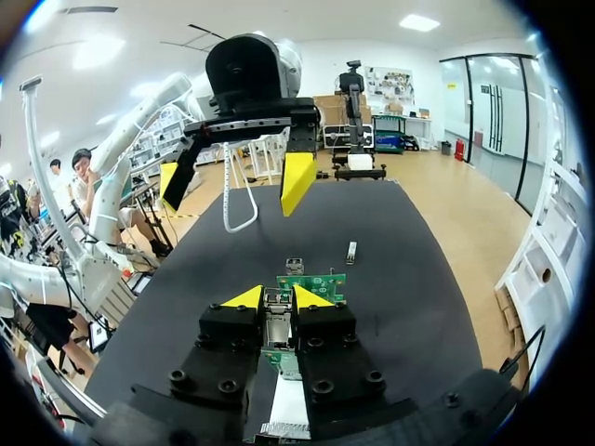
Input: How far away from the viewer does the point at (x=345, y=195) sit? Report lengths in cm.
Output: 58.7
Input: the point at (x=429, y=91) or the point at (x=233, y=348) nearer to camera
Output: point at (x=233, y=348)
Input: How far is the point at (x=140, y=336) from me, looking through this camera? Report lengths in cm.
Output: 25.1
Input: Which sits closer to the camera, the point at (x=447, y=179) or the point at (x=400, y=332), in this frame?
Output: point at (x=400, y=332)
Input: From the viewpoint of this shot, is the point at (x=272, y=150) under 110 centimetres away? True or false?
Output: False
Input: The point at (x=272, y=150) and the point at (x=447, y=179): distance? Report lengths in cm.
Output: 262.1
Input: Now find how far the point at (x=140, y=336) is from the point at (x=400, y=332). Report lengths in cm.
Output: 46.0
